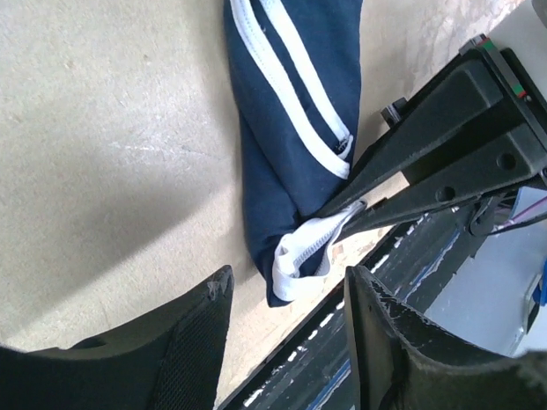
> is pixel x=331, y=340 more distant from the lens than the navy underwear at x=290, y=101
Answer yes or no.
yes
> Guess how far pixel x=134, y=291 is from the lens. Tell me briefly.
173 millimetres from the camera.
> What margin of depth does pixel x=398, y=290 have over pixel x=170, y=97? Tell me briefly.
About 169 millimetres further away.
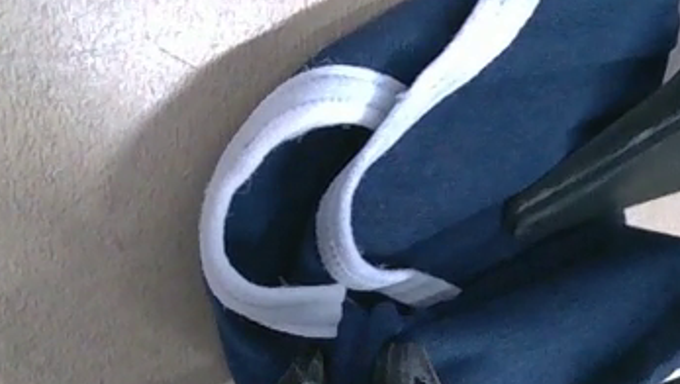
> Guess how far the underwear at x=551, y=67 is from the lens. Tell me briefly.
146 millimetres from the camera.
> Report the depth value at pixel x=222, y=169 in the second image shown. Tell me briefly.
Somewhere near 129 millimetres.
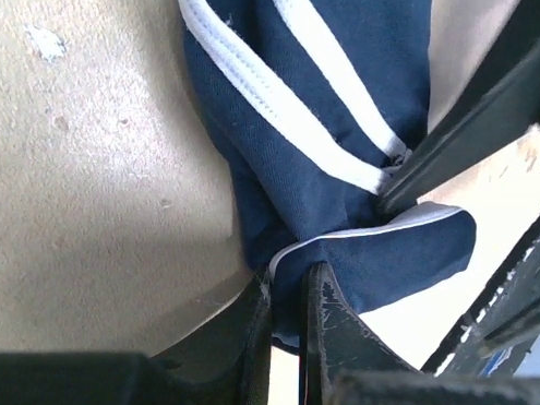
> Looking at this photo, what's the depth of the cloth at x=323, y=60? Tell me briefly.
About 129 millimetres from the camera.
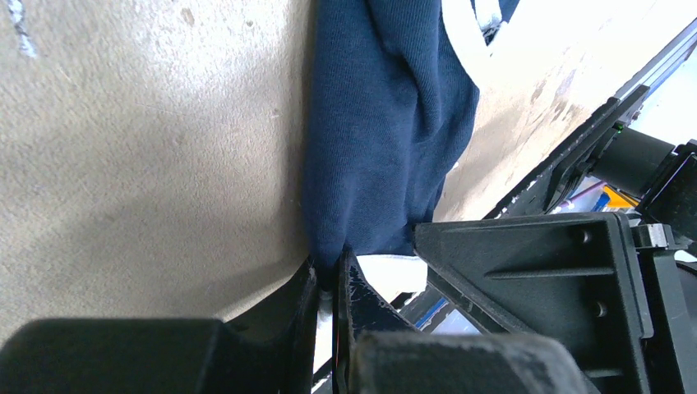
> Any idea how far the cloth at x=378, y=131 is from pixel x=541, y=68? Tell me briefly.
It's about 141 millimetres.
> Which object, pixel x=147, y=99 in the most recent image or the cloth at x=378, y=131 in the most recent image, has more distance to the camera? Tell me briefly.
The cloth at x=378, y=131 in the most recent image is farther.
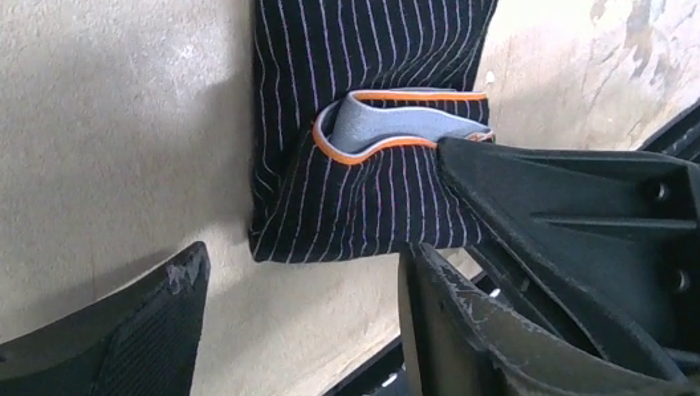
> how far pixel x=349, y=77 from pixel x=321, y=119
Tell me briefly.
Around 15 millimetres, point to point.
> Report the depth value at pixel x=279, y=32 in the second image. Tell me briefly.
About 129 millimetres.
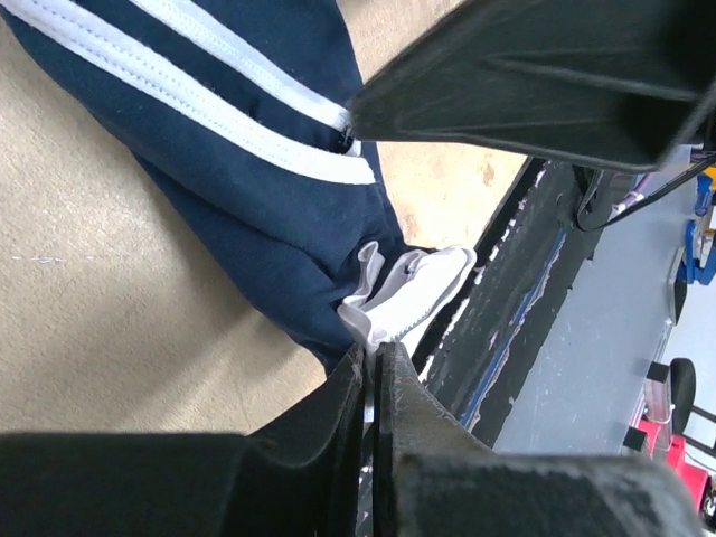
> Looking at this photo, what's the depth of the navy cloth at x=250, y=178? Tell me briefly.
The depth is 132 millimetres.
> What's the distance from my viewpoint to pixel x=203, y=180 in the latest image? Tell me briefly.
Somewhere near 128 millimetres.
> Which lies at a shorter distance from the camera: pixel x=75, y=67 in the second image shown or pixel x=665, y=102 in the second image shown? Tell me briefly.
Looks like pixel x=75, y=67 in the second image shown.
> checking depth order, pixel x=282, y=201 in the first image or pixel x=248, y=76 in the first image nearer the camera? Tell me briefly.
Pixel x=248, y=76 in the first image is the nearer one.
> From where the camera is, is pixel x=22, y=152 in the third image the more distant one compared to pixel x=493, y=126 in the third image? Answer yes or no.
no
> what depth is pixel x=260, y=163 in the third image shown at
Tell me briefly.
It's roughly 126 millimetres from the lens.
